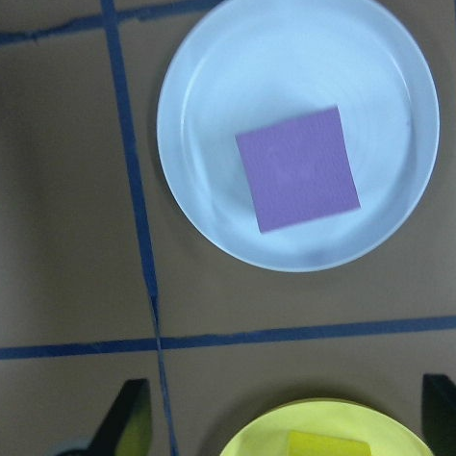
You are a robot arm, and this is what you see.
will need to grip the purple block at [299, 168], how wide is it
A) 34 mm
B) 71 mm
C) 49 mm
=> B
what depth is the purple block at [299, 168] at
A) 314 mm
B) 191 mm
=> A
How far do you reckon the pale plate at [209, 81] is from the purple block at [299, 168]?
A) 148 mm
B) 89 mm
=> B
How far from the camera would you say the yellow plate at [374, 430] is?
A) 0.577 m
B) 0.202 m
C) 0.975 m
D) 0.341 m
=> D
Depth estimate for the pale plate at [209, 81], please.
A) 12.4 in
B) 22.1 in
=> A
